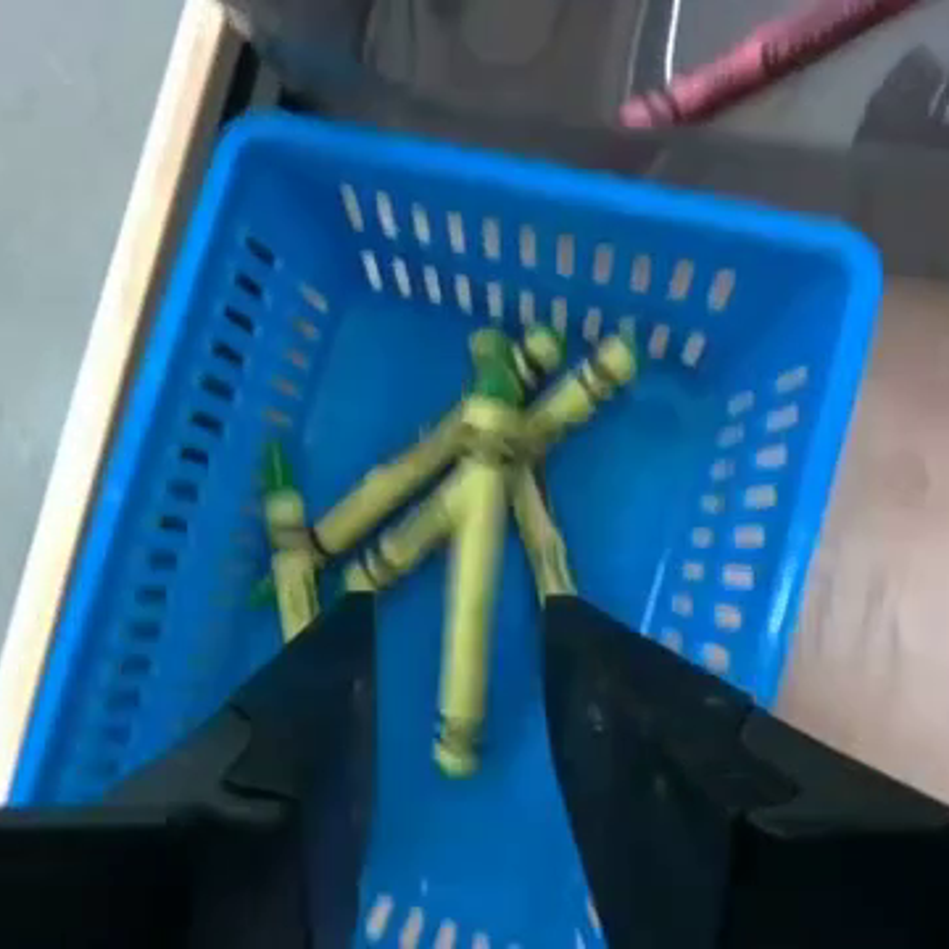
1. Going by the photo, to move the green crayon near (286, 510) to where the red crayon near (765, 67) is, would you go right or left?
Right.
2. What's the vertical direction in the image for the gripper to approach the red crayon near (765, 67)?
Up.
3. In the camera image, is the red crayon near (765, 67) up or down from the green crayon near (286, 510)?
Up.
